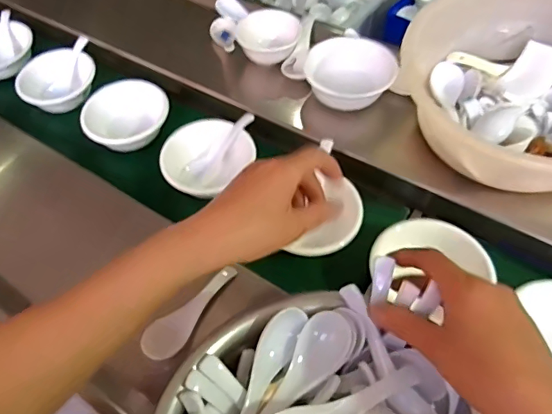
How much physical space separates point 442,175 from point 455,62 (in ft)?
0.457

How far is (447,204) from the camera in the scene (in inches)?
23.23

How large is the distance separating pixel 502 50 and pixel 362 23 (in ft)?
3.412

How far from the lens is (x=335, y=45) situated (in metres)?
0.619

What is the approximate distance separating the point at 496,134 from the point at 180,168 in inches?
14.21

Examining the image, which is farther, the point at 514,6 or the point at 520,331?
the point at 514,6

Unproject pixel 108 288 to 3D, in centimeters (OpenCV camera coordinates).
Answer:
(-10.9, 5.3, 29.6)

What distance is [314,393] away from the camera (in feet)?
1.131

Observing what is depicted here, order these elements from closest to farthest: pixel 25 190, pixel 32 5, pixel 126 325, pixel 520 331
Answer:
pixel 520 331 → pixel 126 325 → pixel 25 190 → pixel 32 5

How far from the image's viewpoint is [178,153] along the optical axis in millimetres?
589

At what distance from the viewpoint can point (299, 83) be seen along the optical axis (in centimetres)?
63.6

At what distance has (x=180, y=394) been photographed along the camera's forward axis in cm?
32.3

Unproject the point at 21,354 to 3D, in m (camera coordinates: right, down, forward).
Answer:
(-0.156, 0.090, 0.274)

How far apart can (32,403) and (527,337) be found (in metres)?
0.296

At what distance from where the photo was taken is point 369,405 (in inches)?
12.69

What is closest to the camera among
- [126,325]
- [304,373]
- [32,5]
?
[126,325]

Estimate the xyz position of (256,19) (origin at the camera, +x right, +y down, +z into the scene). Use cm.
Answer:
(-2.9, -26.2, 65.9)

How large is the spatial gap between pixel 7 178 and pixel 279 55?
0.920m

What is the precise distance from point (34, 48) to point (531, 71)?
2.257 ft

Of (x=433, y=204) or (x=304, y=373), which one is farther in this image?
(x=433, y=204)

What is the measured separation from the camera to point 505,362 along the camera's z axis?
26.7cm

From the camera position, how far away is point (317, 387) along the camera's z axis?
1.132 feet

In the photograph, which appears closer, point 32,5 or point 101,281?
point 101,281
